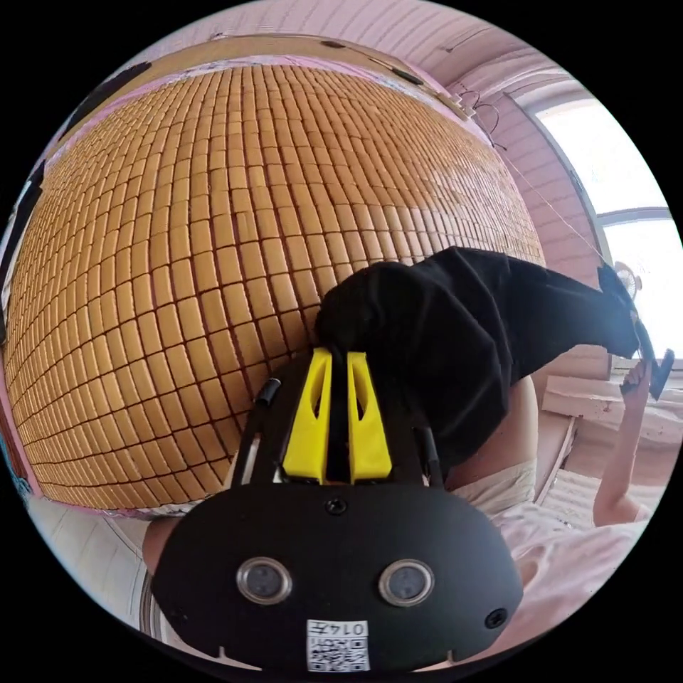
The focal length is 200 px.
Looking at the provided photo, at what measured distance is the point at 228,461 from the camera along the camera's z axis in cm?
14.3
